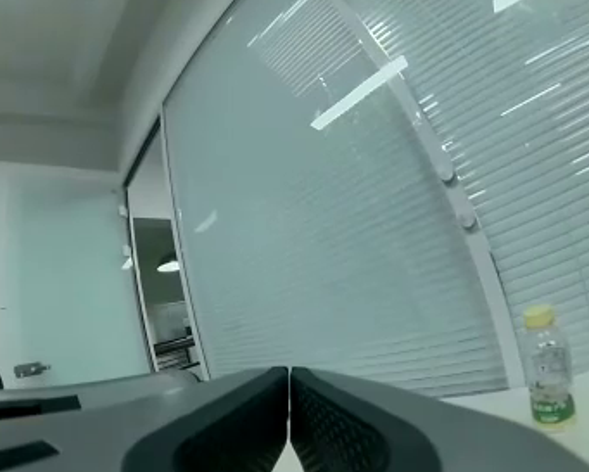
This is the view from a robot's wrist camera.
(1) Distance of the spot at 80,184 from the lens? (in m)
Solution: ~1.593 m
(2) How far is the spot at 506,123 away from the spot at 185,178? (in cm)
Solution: ~111.4 cm
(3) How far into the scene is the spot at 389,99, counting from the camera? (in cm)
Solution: ~52.5 cm
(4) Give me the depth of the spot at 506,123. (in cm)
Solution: ~37.2 cm
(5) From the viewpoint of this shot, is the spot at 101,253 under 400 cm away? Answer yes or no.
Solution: Yes
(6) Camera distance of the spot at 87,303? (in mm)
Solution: ~1366 mm
